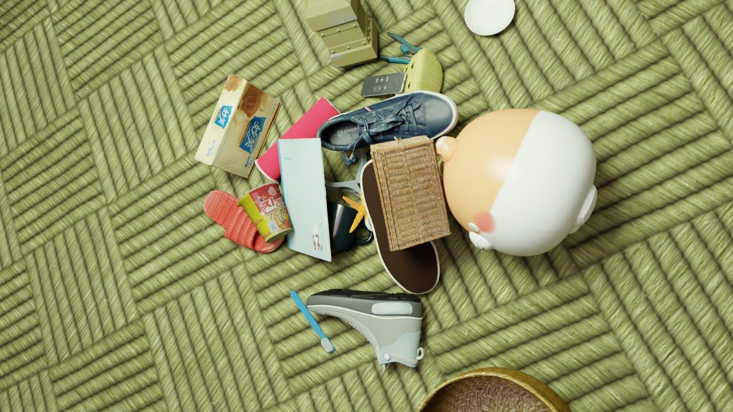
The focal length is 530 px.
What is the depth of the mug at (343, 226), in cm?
114.3
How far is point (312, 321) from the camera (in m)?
1.17
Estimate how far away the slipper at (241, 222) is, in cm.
124.7
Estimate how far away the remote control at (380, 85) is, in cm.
114.9
